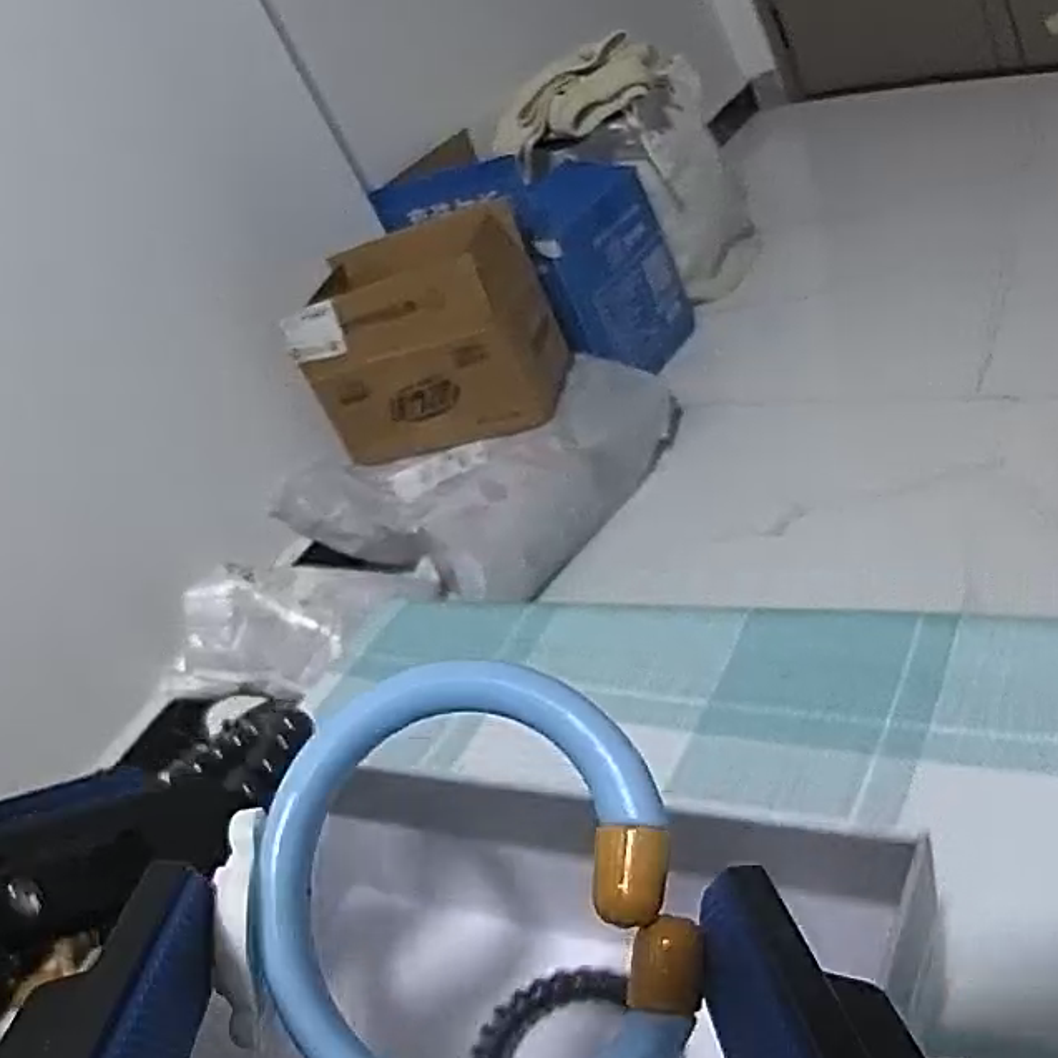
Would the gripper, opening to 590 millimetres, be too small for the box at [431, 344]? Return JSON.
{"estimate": false}

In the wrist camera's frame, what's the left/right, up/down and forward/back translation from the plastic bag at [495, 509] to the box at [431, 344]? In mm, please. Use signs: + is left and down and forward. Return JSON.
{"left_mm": 69, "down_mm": -184, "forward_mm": 30}

